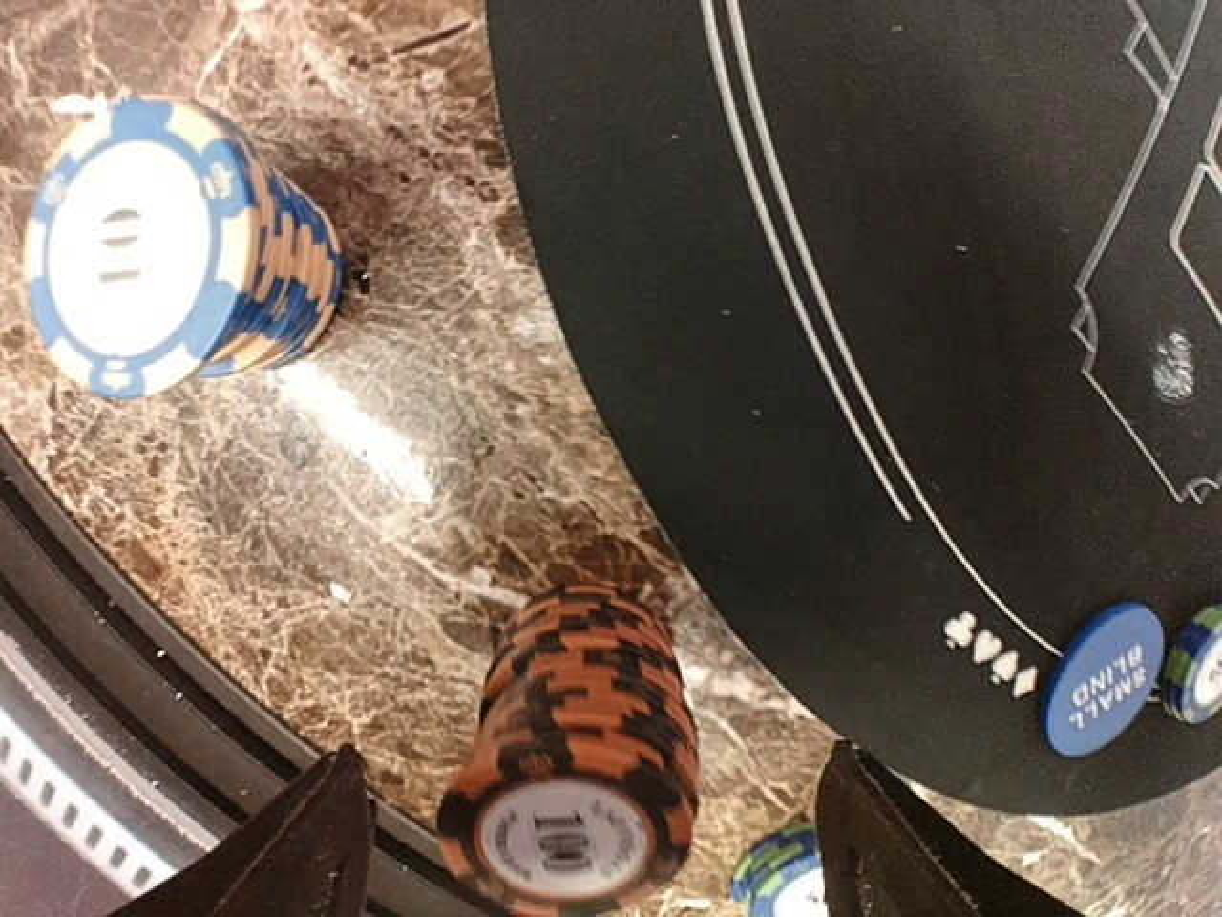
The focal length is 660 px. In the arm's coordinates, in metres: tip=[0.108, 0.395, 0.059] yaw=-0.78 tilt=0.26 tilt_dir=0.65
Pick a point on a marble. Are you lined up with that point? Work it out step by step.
Marble: pixel (340, 516)
Going straight down, the gripper lands at: (596, 791)
Offset right in the image ≈ -0.053 m
Offset up in the image ≈ 0.032 m
Image right, in the arm's axes = (cos(yaw), sin(yaw)) = (cos(-0.78), sin(-0.78)) = (0.711, -0.703)
Image up, in the arm's axes = (-sin(yaw), cos(yaw)) = (0.703, 0.711)
Move = offset right · image right + offset up · image up = -0.053 · (0.711, -0.703) + 0.032 · (0.703, 0.711) = (-0.015, 0.060) m
New position = tip + move = (0.108, 0.395) + (-0.015, 0.060) = (0.093, 0.455) m
Length of the move = √((-0.015)² + 0.060²) = 0.062 m
Lined up (within 0.02 m)? 0.062 ≥ 0.02, so no
